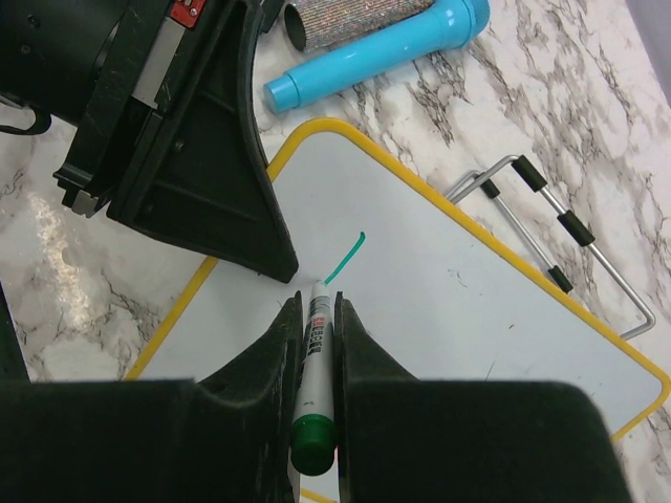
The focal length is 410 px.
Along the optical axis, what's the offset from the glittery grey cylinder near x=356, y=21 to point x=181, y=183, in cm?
-18.7cm

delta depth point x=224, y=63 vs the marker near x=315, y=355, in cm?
3.9cm

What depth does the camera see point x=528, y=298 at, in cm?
23.1cm

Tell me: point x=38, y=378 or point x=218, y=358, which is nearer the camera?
point x=218, y=358

